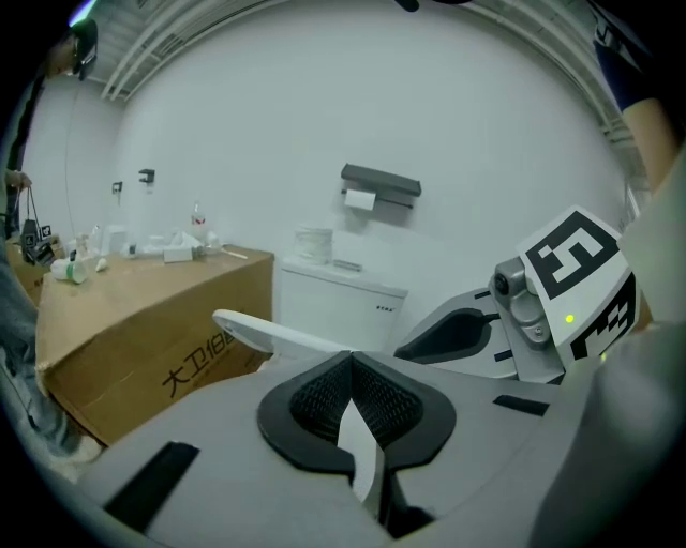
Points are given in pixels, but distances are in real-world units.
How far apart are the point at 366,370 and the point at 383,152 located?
691 mm

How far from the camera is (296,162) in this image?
0.577 m

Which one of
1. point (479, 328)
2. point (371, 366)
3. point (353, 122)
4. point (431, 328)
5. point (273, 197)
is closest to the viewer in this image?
point (371, 366)

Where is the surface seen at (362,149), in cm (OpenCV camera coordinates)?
(6.4, -47.5, 53.0)

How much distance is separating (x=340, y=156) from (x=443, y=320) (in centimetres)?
65.7

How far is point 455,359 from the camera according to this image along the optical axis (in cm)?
10.4

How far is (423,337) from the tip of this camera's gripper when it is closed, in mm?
79

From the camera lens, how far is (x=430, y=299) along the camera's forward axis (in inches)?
27.41

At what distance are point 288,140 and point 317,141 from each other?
13.3 cm

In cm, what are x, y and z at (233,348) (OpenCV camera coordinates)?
(-42.4, 28.5, 50.2)

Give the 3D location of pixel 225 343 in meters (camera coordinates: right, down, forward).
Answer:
(-0.421, 0.247, 0.462)

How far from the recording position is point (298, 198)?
0.629 meters

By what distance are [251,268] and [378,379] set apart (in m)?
0.619

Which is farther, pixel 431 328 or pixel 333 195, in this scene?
pixel 333 195

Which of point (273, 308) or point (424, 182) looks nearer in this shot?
point (424, 182)

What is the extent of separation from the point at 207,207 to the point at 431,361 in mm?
1087

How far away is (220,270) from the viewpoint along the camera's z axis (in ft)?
1.464

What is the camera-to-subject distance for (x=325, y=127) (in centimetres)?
51.4

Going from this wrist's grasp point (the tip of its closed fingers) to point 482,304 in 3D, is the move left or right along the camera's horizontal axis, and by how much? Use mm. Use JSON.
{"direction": "right", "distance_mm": 118}

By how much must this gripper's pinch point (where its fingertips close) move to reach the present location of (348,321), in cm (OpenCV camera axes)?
(0.0, 8.4, 33.0)

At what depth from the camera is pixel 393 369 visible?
81 mm

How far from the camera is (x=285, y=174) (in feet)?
1.968

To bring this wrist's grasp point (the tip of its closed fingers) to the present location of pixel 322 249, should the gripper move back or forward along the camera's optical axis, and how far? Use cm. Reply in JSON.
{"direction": "forward", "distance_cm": 32.2}

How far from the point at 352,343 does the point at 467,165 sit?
0.800 metres

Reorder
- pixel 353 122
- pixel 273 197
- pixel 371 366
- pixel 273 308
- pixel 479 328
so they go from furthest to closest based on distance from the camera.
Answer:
pixel 273 308 > pixel 273 197 > pixel 353 122 > pixel 479 328 > pixel 371 366

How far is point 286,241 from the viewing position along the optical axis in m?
0.696
